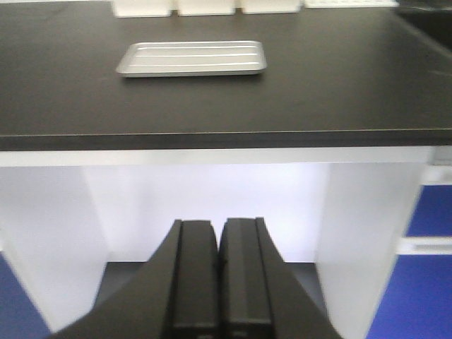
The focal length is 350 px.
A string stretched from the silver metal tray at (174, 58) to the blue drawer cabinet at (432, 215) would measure 0.478 metres.
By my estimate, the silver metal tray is 0.609 metres from the camera.
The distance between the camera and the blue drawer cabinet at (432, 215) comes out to 0.514 metres.
